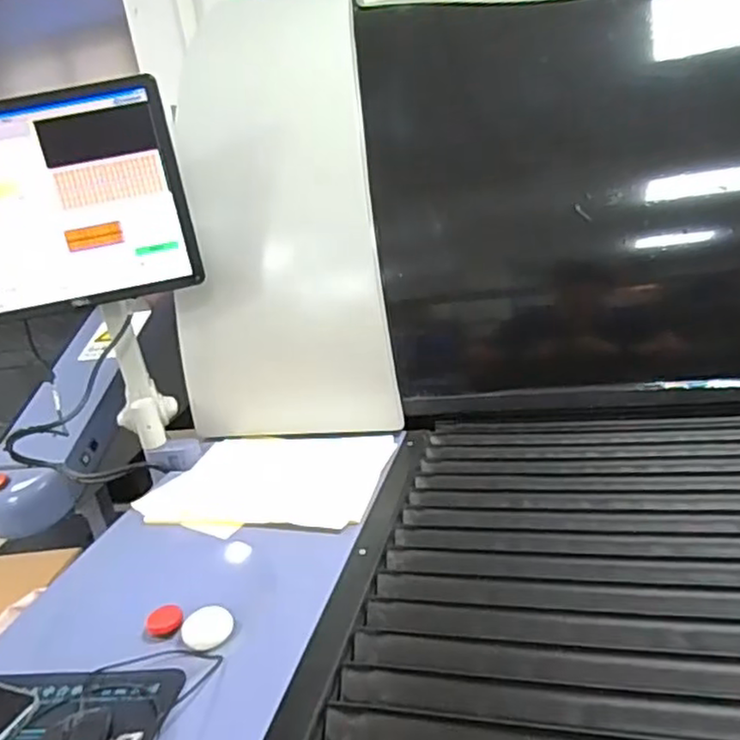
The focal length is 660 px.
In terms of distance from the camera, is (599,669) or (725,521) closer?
(599,669)

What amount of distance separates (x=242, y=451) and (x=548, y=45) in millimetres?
1267

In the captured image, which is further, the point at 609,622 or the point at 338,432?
the point at 338,432

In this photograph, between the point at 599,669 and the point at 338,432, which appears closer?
the point at 599,669

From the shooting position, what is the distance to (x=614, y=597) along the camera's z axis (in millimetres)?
670

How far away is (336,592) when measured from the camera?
2.348ft

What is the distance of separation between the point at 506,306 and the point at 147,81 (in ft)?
4.137

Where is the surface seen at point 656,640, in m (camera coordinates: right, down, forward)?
(0.256, 0.241, 0.604)

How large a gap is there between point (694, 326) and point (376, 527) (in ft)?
3.882

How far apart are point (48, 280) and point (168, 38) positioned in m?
1.123

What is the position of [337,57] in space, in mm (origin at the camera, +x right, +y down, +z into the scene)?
(-53, -515, 1053)

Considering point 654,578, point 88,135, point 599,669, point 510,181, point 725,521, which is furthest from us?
point 510,181

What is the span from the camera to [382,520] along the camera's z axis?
0.828 metres

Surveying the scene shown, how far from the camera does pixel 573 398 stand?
1.010 m

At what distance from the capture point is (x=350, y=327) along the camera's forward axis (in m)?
1.035

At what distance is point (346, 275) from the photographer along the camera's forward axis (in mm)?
1026

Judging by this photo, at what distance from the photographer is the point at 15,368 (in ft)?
5.875

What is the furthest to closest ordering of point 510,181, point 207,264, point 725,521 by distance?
point 510,181, point 207,264, point 725,521

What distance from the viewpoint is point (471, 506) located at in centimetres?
84.9

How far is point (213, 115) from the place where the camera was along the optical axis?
1044 mm

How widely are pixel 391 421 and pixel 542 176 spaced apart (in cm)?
103.1

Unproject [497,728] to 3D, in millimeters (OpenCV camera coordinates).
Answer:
(103, 290, 549)

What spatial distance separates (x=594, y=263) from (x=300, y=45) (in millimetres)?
1023
